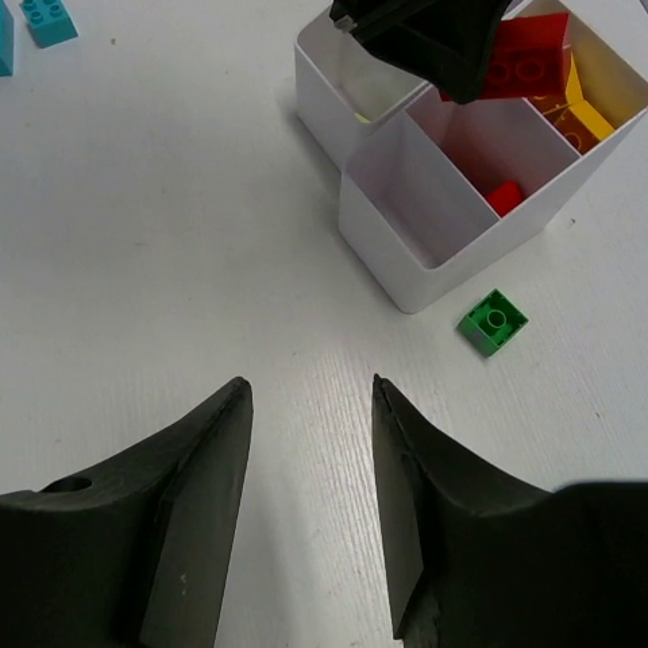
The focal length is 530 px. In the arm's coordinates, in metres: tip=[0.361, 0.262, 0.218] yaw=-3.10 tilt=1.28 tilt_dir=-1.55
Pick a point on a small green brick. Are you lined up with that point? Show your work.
Small green brick: at (493, 320)
Going straight down, the gripper lands at: (295, 478)
Gap right in the image: about 0.133 m
Gap up in the image: about 0.108 m
Image right, in the arm's axes = (cos(yaw), sin(yaw)) = (cos(-3.10), sin(-3.10)) = (-0.999, -0.042)
Image up, in the arm's axes = (-sin(yaw), cos(yaw)) = (0.042, -0.999)
Move = gap right * image right + gap up * image up = 0.133 * (-0.999, -0.042) + 0.108 * (0.042, -0.999) = (-0.128, -0.113) m
New position = tip + move = (0.361, 0.262) + (-0.128, -0.113) = (0.233, 0.149) m
Distance to move = sqrt((-0.128)^2 + (-0.113)^2) = 0.171 m
Lined up (within 0.02 m)? 0.171 >= 0.02, so no
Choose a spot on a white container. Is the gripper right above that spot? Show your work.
White container: at (416, 222)
Going straight down, the gripper lands at: (295, 478)
Gap right in the image: about 0.079 m
Gap up in the image: about 0.178 m
Image right, in the arm's axes = (cos(yaw), sin(yaw)) = (cos(-3.10), sin(-3.10)) = (-0.999, -0.042)
Image up, in the arm's axes = (-sin(yaw), cos(yaw)) = (0.042, -0.999)
Move = gap right * image right + gap up * image up = 0.079 * (-0.999, -0.042) + 0.178 * (0.042, -0.999) = (-0.071, -0.181) m
New position = tip + move = (0.361, 0.262) + (-0.071, -0.181) = (0.290, 0.081) m
Distance to move = sqrt((-0.071)^2 + (-0.181)^2) = 0.194 m
Lined up (within 0.02 m)? 0.194 >= 0.02, so no
